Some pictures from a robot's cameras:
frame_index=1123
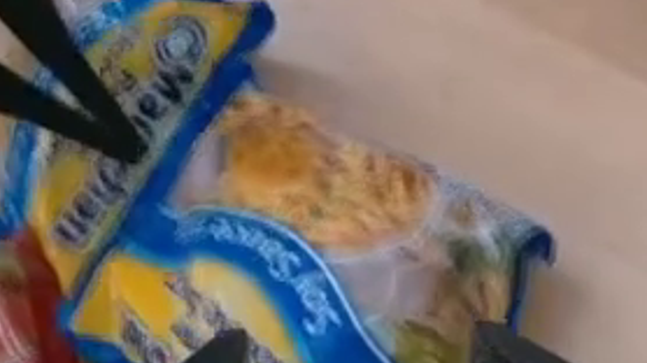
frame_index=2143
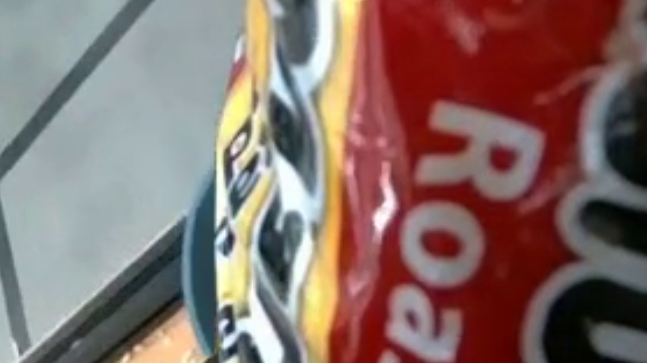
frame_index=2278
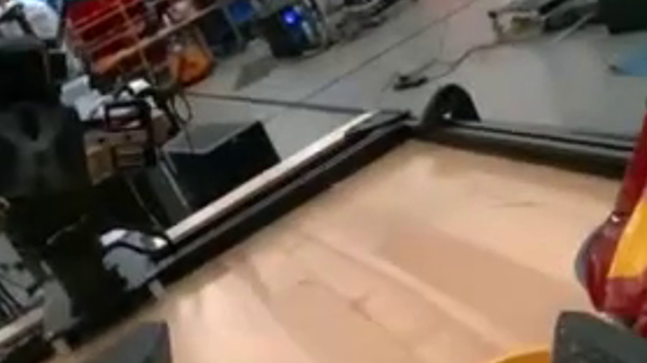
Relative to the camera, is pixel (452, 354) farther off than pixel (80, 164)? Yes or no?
No.

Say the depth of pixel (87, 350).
Roughly 69.7 cm.

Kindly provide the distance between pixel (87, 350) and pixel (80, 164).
Roughly 22.1 cm.

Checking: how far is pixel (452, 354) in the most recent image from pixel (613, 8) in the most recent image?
Roughly 361.3 cm.

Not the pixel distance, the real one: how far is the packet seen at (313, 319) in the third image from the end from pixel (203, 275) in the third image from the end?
Roughly 4.3 cm.

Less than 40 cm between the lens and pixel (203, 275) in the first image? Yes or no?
Yes.

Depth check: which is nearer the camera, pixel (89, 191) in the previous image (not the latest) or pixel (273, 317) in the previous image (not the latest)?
Pixel (273, 317) in the previous image (not the latest).

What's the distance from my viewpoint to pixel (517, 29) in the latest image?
Roughly 436.8 cm.

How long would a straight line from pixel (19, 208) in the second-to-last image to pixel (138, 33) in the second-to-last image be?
Roughly 55.8 cm.

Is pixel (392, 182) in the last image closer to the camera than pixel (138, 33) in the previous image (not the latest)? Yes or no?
Yes.

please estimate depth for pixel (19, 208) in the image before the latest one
Roughly 187.9 cm.

